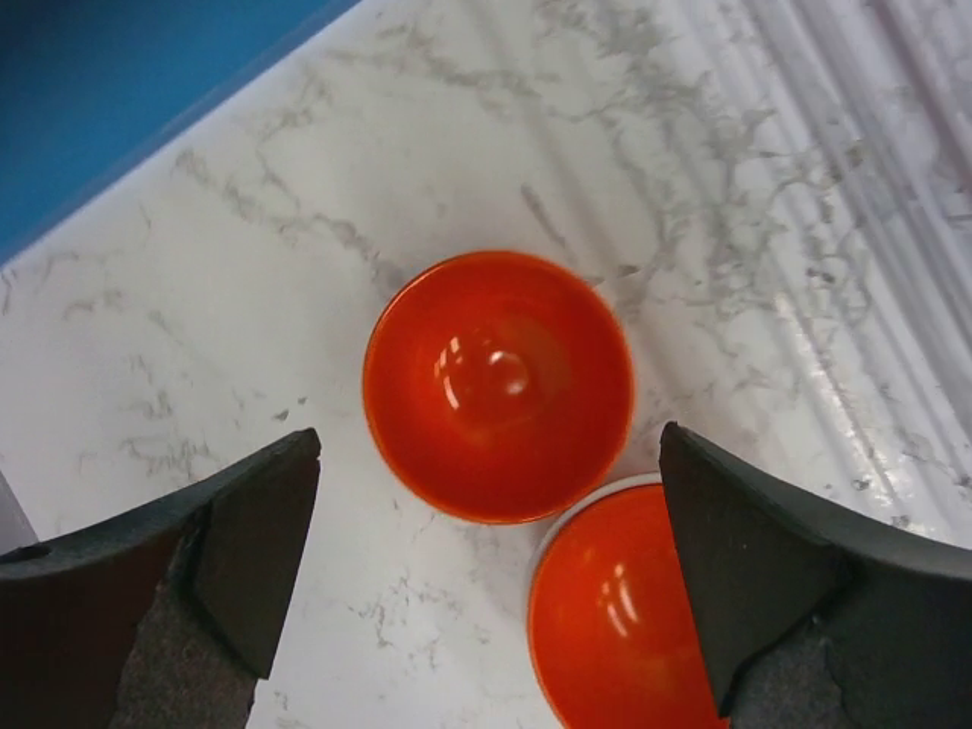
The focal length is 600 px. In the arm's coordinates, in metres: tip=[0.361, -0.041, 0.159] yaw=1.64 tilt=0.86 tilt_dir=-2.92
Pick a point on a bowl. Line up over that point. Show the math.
Bowl: at (497, 380)
Where the gripper would land: (537, 397)
Error right in the picture ≈ -0.019 m
Error up in the picture ≈ 0.007 m
Picture right, in the arm's axes = (cos(yaw), sin(yaw)) = (cos(1.64), sin(1.64)) = (-0.069, 0.998)
Picture up, in the arm's axes = (-sin(yaw), cos(yaw)) = (-0.998, -0.069)
Move = error right * picture right + error up * picture up = -0.019 * (-0.069, 0.998) + 0.007 * (-0.998, -0.069) = (-0.006, -0.019) m
Target = tip + move = (0.361, -0.041) + (-0.006, -0.019) = (0.355, -0.060) m
Length of the move = sqrt((-0.006)^2 + (-0.019)^2) = 0.01992 m
Lined up already (within 0.02 m)? 0.01992 < 0.02, so yes
